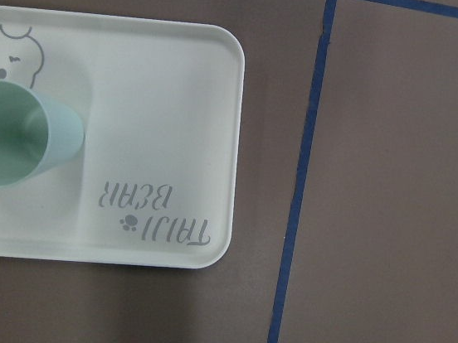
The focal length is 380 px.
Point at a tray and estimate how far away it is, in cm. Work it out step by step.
Pixel: (144, 197)
Endpoints: (105, 262), (122, 17)
Size in the image = sqrt((122 - 105)**2 + (262 - 17)**2) = 246 px
True size ~ 22.4 cm
Depth = focal length * true size / size in the image = 380 * 22.4 / 246 = 34.6 cm
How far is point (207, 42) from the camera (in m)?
0.35
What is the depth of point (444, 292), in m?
0.38
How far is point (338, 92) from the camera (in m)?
0.37
